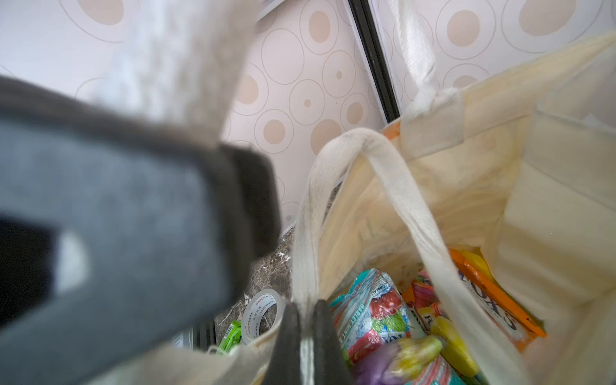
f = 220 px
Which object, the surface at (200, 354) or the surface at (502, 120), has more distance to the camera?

surface at (502, 120)

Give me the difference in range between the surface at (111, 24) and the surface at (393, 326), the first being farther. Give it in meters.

0.14

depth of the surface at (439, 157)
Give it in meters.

0.15

